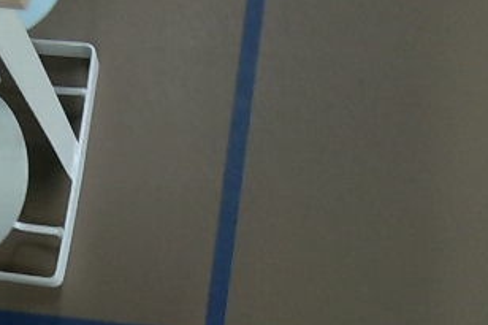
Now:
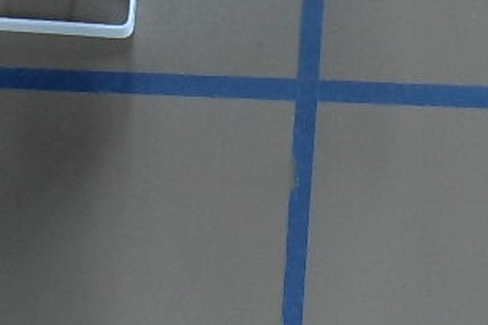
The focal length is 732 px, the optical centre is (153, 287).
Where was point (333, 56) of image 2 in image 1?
[237, 315]
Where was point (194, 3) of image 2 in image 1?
[117, 261]
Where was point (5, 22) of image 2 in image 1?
out of view
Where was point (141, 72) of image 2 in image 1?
[67, 316]
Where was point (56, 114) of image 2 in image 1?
out of view
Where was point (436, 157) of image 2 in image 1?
out of view
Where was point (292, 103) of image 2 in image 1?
out of view
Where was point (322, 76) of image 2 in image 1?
out of view
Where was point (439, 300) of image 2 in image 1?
out of view
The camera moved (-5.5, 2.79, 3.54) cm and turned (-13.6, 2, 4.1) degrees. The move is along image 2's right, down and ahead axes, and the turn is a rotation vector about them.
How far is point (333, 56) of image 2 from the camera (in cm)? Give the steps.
Same point in image 1: (237, 315)
Lens distortion: small
Corrected for the turn = (237, 315) rotated by (13.6, -2, -4.1) degrees = (208, 134)
Disparity in x = 208 - 333 = -125 px
Pixels from centre = 208 - 153 = 55 px
Depth = (focal length * move right - pixels from centre * move ahead) / disparity = (732 * (-5.5) - 55 * 3.54) / (-125) = (-4026 - 194.7) / (-125) = -4220.7 / (-125) = 33.8 cm
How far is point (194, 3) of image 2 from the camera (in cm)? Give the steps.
Same point in image 1: (117, 261)
Lens distortion: small
Corrected for the turn = (117, 261) rotated by (13.6, -2, -4.1) degrees = (81, 86)
Disparity in x = 81 - 194 = -113 px
Pixels from centre = 81 - 153 = -72 px
Depth = (focal length * move right - pixels from centre * move ahead) / disparity = (732 * (-5.5) - (-72) * 3.54) / (-113) = (-4026 - (-254.88)) / (-113) = -3771.12 / (-113) = 33.4 cm
